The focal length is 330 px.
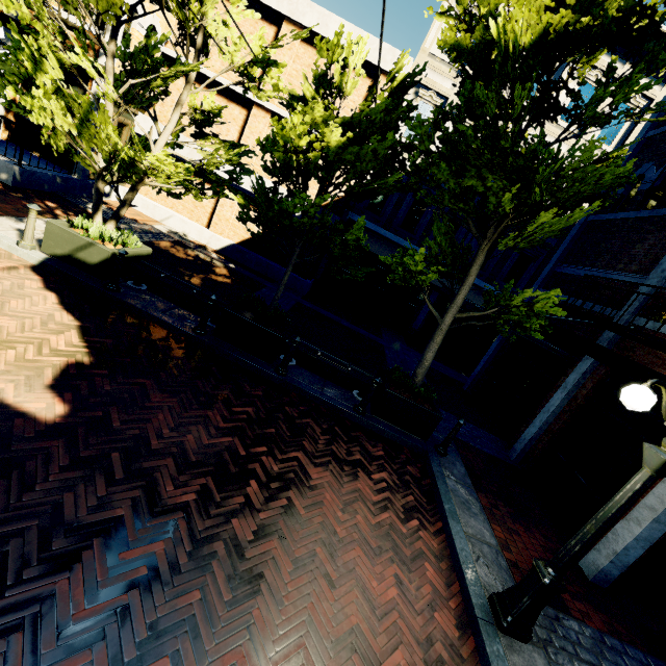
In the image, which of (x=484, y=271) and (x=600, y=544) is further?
(x=484, y=271)

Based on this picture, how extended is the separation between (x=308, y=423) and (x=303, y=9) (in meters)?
13.6

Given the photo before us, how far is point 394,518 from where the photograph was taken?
479cm

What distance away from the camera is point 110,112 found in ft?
20.4

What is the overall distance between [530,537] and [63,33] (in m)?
12.4

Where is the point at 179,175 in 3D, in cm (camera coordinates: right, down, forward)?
(-277, -284, 600)

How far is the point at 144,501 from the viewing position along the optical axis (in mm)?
3359

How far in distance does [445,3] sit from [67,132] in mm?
13334

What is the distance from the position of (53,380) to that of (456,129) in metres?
6.89

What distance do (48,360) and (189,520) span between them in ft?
9.72

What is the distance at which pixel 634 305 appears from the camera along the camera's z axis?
7133 mm

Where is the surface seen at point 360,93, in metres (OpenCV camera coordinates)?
(0.99, -8.65, 12.01)

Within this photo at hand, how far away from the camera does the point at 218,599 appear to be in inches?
114

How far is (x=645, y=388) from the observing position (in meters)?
3.00

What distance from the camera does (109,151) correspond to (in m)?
5.79

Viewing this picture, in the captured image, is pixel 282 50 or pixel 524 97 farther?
pixel 282 50

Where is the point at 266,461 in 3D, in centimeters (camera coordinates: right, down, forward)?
(-92, 178, 462)

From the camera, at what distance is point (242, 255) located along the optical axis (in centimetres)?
1347

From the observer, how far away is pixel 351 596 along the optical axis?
347 cm

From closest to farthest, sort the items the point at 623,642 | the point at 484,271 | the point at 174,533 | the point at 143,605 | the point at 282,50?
1. the point at 143,605
2. the point at 174,533
3. the point at 623,642
4. the point at 282,50
5. the point at 484,271

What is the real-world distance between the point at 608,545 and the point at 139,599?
22.2 feet

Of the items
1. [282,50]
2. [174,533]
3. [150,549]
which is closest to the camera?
[150,549]

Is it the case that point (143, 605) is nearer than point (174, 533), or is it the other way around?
point (143, 605)
